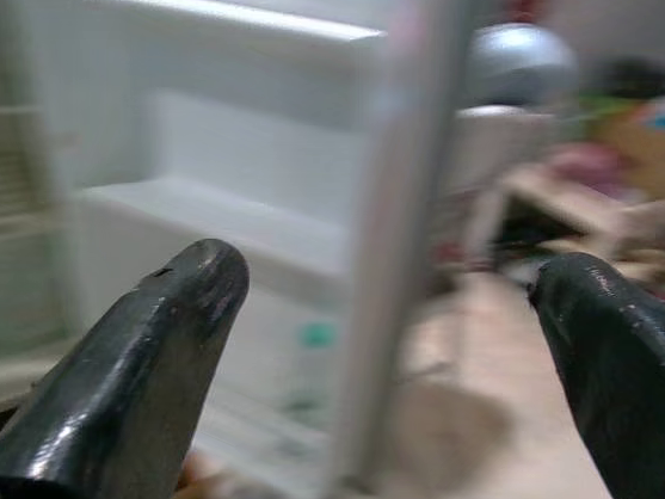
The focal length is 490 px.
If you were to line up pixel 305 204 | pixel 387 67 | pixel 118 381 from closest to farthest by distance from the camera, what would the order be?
pixel 118 381 → pixel 387 67 → pixel 305 204

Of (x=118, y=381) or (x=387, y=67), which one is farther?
(x=387, y=67)

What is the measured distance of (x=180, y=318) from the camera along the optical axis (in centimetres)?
7.1

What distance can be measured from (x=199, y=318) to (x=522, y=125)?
0.844 metres

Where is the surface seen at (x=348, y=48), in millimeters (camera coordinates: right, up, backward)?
(11, 145, -347)

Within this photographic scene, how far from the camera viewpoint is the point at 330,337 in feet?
1.594

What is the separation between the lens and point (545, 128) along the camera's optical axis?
2.819ft

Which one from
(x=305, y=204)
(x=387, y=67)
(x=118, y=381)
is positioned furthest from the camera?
(x=305, y=204)

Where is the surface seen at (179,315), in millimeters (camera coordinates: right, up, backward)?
(-22, -10, -71)

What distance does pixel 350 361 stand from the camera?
1.573 feet

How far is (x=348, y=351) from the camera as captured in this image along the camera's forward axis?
18.39 inches

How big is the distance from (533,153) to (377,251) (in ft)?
1.914

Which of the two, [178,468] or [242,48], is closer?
[178,468]

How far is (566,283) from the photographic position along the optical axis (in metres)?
0.088

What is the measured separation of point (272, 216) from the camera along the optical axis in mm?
487

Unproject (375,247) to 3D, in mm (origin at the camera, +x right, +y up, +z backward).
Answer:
(39, 1, -428)

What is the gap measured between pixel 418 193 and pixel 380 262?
75 millimetres

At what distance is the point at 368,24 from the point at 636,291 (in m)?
0.318

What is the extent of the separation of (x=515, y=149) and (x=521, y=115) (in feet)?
0.226

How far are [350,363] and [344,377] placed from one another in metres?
0.017

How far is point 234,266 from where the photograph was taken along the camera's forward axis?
9.7 centimetres

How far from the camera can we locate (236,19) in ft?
1.192
